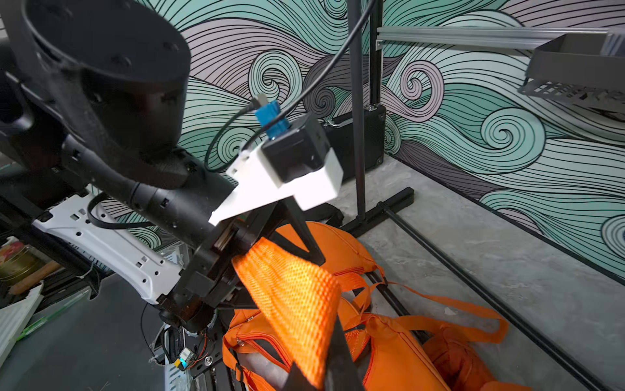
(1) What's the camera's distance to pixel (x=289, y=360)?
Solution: Around 29.7 cm
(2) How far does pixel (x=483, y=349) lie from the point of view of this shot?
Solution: Around 39.9 cm
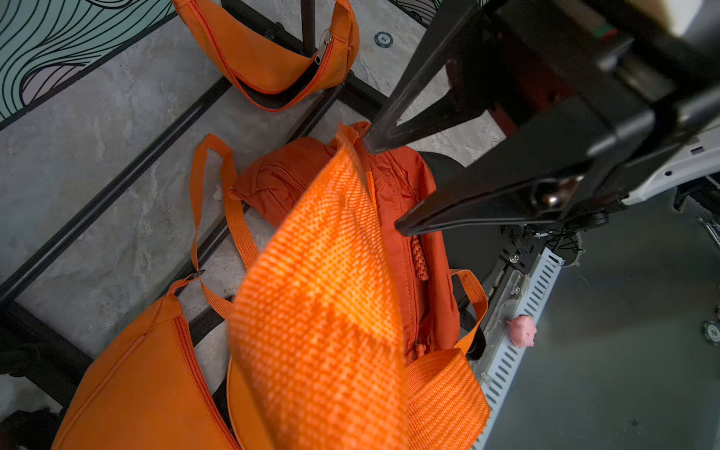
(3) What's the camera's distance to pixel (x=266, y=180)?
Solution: Around 33.8 cm
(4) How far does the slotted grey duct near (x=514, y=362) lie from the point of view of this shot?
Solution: Around 39.0 cm
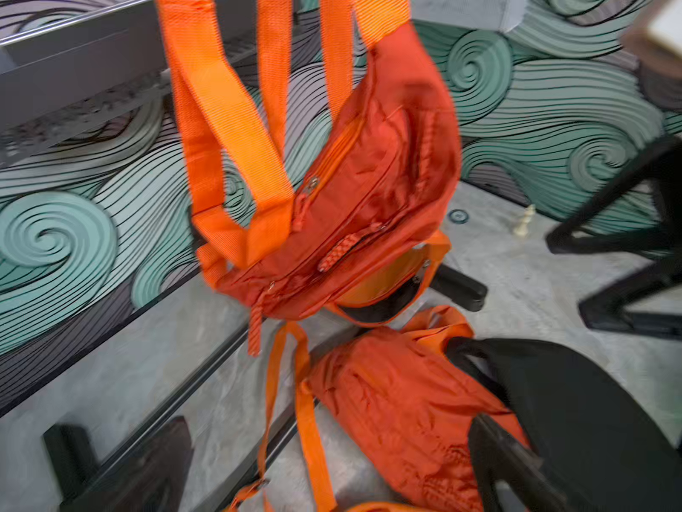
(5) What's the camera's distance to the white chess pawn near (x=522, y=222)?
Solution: Around 55.6 cm
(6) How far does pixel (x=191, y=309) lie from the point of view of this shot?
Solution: Around 54.2 cm
